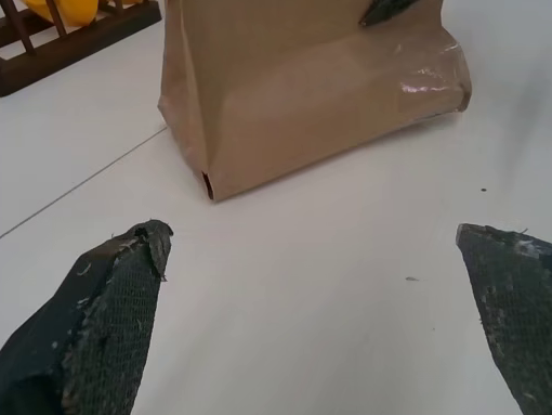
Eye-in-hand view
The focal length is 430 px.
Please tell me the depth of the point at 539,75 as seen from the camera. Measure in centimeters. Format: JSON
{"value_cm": 40.0}

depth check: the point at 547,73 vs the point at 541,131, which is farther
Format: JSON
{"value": "point at 547,73"}

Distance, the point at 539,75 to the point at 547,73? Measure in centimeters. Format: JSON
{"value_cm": 1.0}

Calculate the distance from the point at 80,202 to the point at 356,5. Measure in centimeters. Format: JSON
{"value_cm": 23.1}

